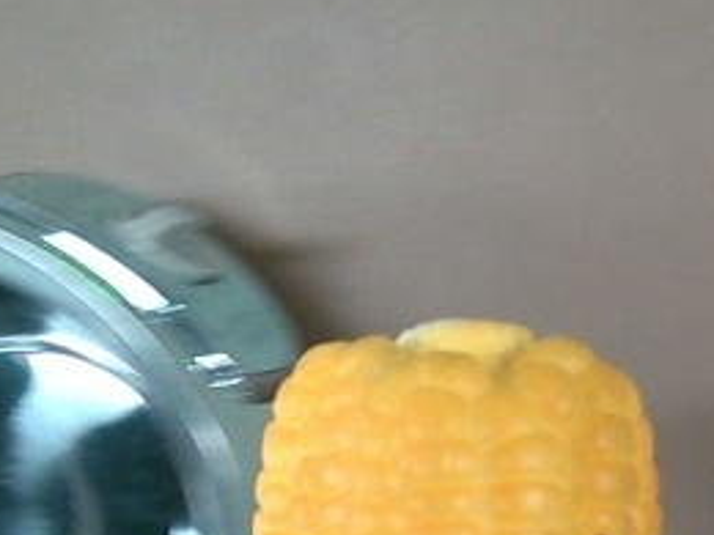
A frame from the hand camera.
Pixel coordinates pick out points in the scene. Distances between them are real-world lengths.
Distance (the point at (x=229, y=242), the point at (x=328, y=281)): 4 centimeters
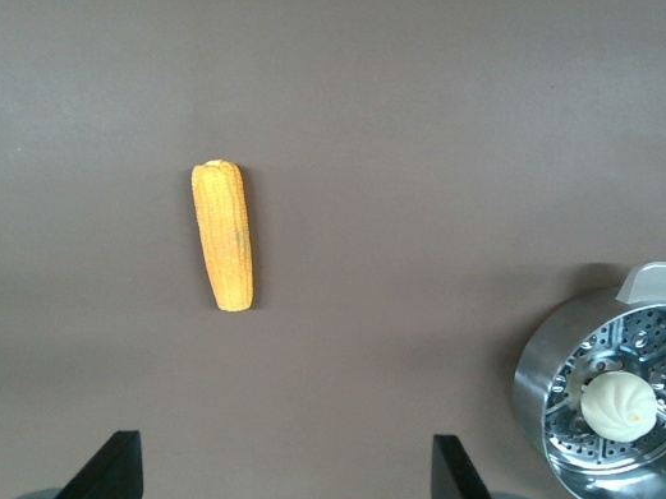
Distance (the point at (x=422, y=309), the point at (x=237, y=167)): 25 centimeters
